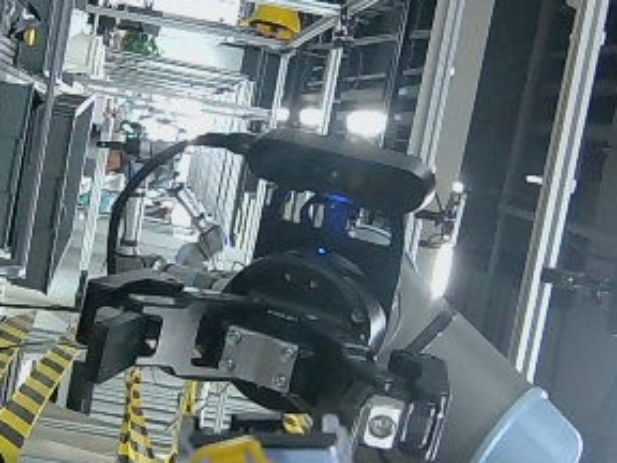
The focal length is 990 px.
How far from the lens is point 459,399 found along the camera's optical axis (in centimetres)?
53.7

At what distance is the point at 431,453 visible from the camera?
35.7 cm

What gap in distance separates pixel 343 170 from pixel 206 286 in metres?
0.078

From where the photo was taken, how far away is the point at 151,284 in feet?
1.346

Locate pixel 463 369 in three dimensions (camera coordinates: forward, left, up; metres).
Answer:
(0.541, -0.081, -0.073)

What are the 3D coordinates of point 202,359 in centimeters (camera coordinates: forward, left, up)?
(38.9, 4.2, -5.0)

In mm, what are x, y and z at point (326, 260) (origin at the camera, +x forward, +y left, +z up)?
(444, -8, -13)

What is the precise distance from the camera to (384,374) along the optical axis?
1.229ft

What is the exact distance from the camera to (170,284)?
41.1 centimetres

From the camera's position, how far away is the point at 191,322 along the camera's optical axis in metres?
0.392

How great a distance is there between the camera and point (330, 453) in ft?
0.495

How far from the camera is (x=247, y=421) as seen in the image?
382 millimetres

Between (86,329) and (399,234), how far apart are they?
148 mm

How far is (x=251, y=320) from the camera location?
404mm
